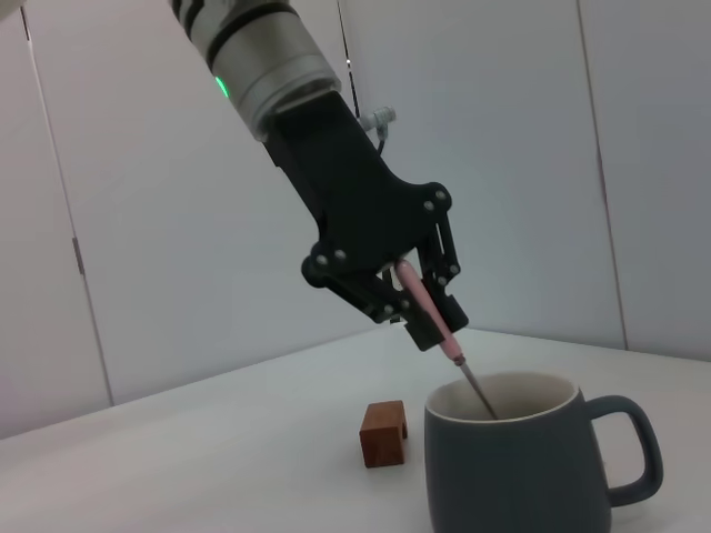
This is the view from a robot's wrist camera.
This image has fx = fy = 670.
Of the two, the block at (383, 431) and the point at (78, 178), the one nearest the camera is the block at (383, 431).
The photo places the point at (42, 187) at a depth of thirty-two inches.
From the camera's viewpoint, the farther of the point at (488, 299) and the point at (462, 435) is the point at (488, 299).
Measured in 3D, the distance from the block at (383, 431) to the point at (488, 299) is sixteen inches.
The photo places the point at (242, 170) at a depth of thirty-seven inches.
Of the point at (321, 403) and the point at (276, 214), the camera is farther from the point at (276, 214).
